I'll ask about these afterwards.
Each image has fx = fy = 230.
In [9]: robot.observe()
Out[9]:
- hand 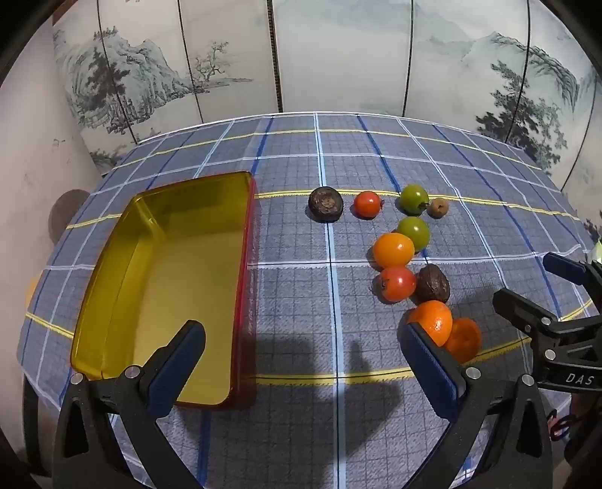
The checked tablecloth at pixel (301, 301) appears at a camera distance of 20.2cm.
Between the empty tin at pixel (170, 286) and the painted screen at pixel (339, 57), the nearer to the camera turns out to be the empty tin.
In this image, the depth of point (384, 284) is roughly 18.3cm.
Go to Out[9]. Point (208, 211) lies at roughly 28.1cm from the camera.
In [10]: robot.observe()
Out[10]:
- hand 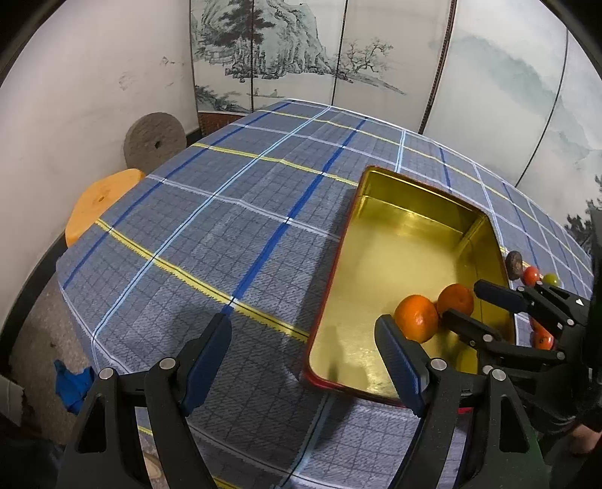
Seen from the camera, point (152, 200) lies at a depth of 25.9cm.
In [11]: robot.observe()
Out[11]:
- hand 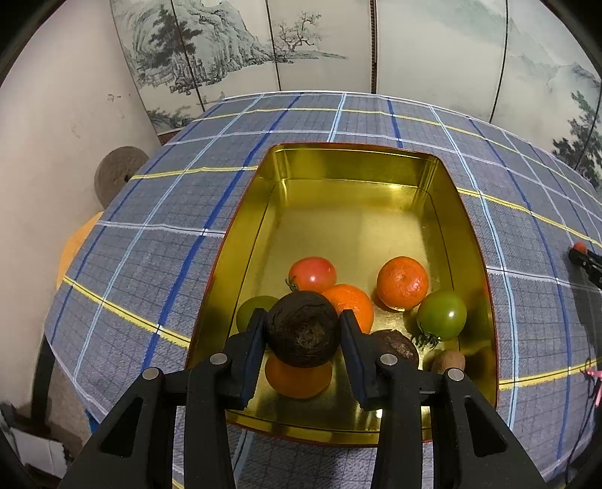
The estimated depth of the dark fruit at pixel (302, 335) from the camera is 10.2cm.
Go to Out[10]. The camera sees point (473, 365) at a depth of 15.1cm.
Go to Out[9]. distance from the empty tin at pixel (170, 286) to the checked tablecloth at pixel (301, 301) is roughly 14.1cm
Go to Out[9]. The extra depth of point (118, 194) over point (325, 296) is 14.6cm.
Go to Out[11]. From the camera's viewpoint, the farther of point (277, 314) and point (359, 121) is point (359, 121).
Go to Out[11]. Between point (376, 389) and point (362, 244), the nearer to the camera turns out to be point (376, 389).
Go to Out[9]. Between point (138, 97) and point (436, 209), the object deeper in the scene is point (138, 97).
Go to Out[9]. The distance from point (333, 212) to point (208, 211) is 16.0cm.
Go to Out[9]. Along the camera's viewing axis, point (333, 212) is 24.6cm out.
